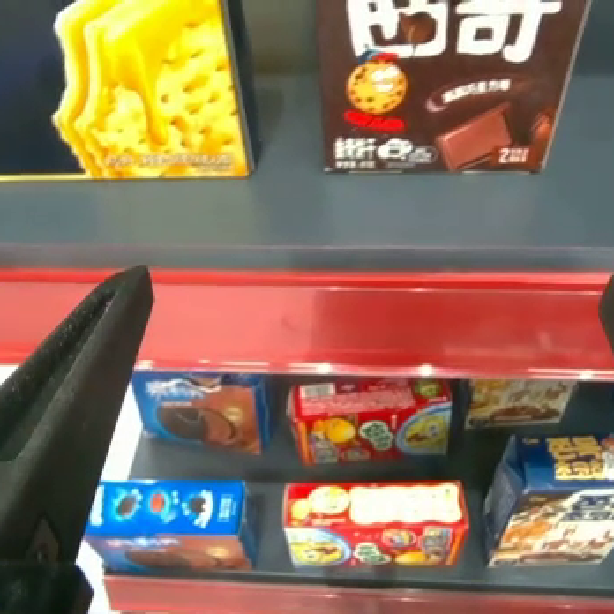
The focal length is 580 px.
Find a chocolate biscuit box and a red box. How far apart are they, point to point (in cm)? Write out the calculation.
Chocolate biscuit box: at (445, 69), depth: about 19.5 cm
Red box: at (362, 420), depth: about 50.0 cm
Offset across the image: about 16.9 cm
Depth offset = 50.0 - 19.5 = 30.5 cm
Distance = sqrt(offset across the image^2 + depth offset^2) = sqrt(16.9^2 + 30.5^2) = 34.9 cm
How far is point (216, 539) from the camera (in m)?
0.43
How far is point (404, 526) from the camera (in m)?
0.43
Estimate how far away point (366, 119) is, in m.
0.21
